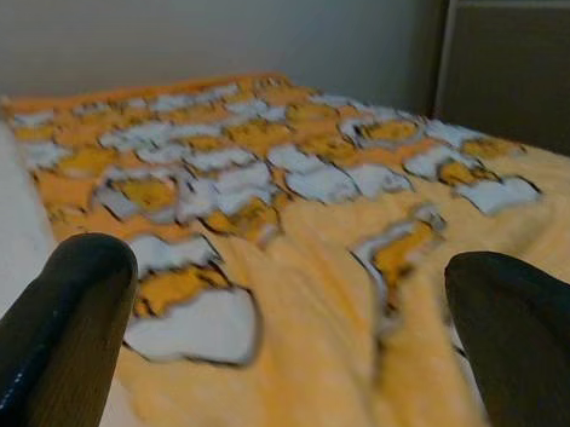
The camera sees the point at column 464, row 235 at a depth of 59 centimetres.
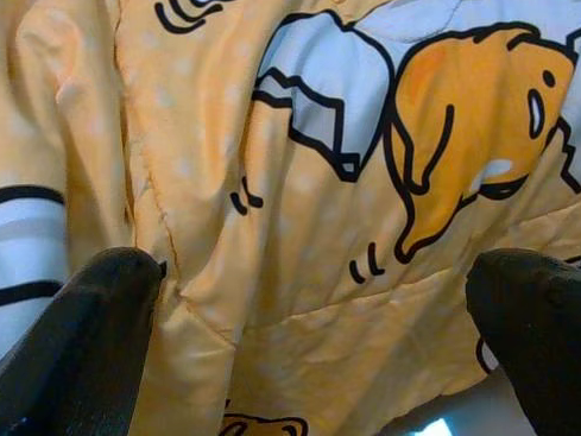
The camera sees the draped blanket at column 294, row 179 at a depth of 28 centimetres.
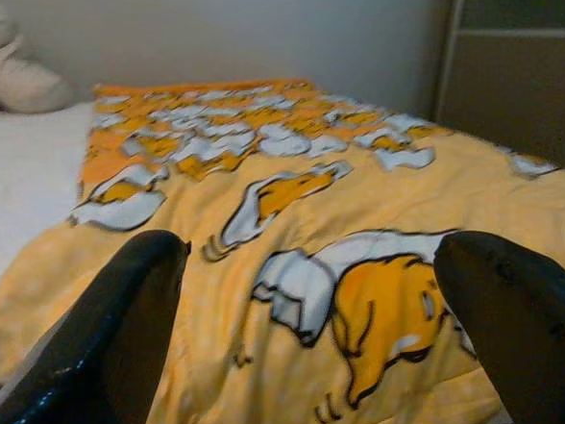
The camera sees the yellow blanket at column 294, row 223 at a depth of 48 centimetres.
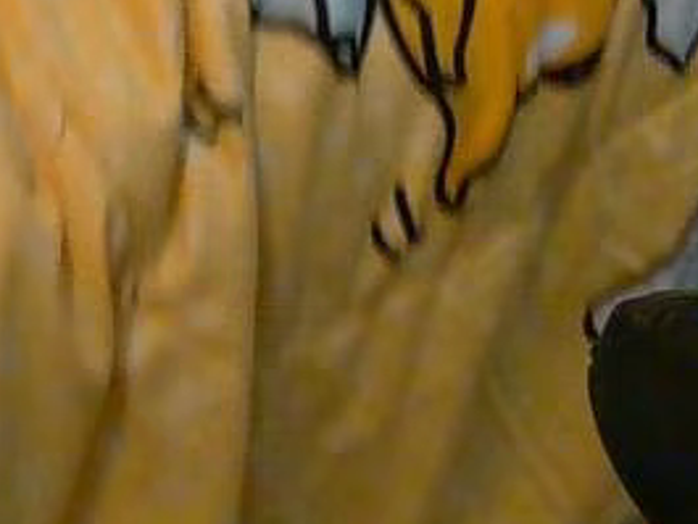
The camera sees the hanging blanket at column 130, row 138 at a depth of 33 centimetres.
